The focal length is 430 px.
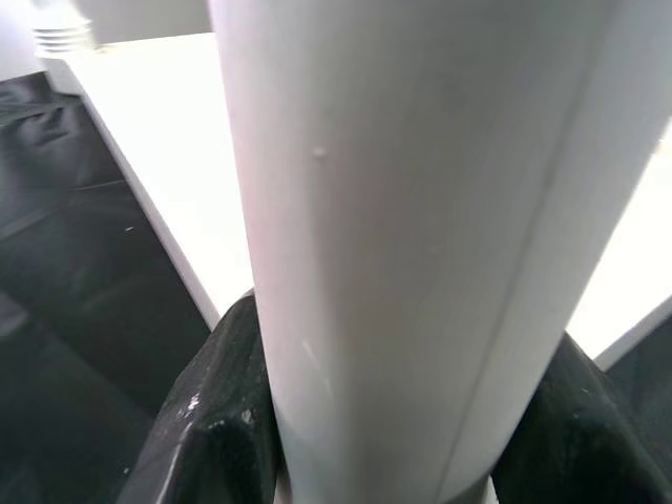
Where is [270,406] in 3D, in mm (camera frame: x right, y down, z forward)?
(-9, 23, 61)

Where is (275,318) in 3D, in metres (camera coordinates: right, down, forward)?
(-0.008, 0.009, 0.055)

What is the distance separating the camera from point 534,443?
0.059m

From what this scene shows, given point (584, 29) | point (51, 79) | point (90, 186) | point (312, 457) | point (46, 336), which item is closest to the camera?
point (584, 29)

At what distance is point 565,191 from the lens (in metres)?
0.046

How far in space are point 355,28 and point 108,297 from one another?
0.225m

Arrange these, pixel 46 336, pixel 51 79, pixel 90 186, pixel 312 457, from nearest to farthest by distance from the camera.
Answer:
pixel 312 457
pixel 46 336
pixel 90 186
pixel 51 79

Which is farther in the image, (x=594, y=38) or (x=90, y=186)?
(x=90, y=186)

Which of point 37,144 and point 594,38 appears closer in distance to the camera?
point 594,38

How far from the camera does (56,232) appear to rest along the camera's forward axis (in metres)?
0.265

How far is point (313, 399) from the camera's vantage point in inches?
2.21

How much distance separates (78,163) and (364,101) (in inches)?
14.17

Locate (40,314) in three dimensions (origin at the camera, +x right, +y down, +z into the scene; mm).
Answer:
(-148, 34, 211)

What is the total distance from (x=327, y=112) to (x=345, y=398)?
0.035 meters

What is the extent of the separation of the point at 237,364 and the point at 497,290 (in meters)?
0.037

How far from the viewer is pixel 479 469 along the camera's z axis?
61 millimetres

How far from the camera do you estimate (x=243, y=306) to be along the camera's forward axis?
0.231ft

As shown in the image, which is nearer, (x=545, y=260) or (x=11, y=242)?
(x=545, y=260)

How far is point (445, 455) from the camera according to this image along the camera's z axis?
57mm

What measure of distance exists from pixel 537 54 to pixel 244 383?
2.05 inches

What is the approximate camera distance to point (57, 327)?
0.205 meters

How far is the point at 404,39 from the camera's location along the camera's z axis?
0.038 meters
